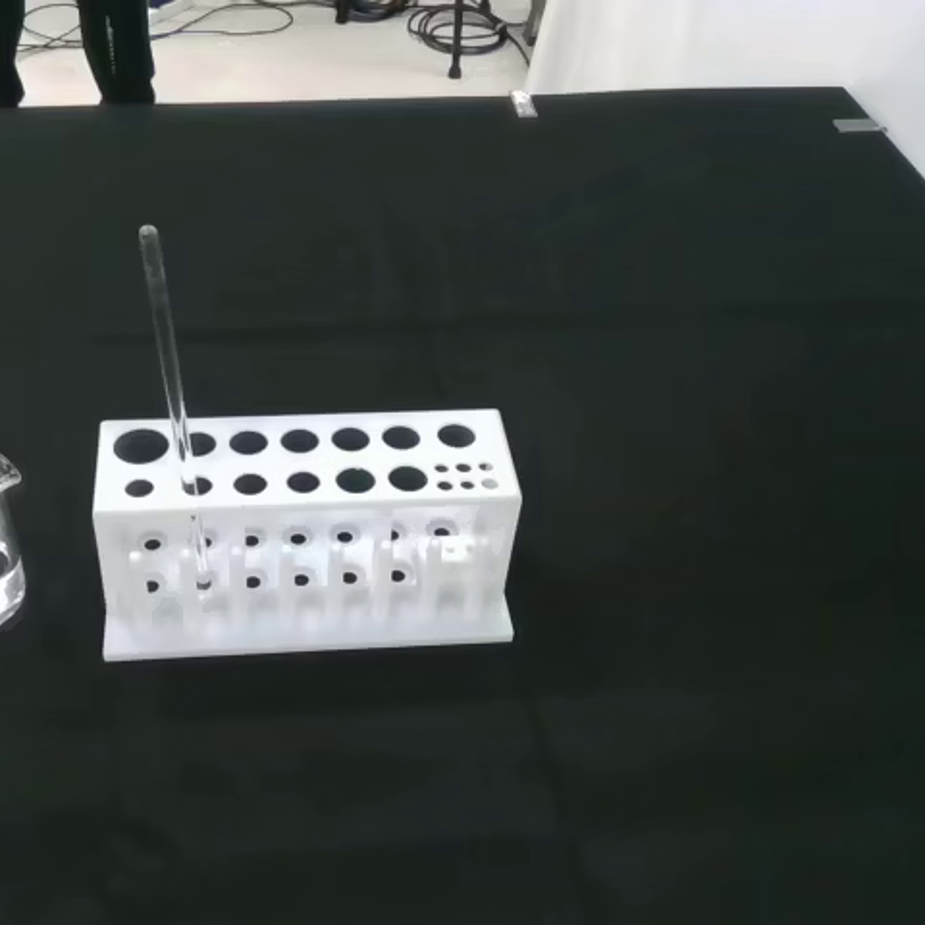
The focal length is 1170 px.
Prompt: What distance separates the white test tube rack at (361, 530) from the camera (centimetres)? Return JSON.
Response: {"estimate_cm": 64.3}

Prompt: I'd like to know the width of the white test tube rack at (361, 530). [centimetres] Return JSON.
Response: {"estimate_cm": 13.2}

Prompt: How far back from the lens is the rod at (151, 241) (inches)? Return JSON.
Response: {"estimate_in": 20.3}

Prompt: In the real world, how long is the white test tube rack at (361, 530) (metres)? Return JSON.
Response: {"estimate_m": 0.226}

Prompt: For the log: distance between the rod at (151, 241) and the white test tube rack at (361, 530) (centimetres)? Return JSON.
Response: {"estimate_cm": 20.7}

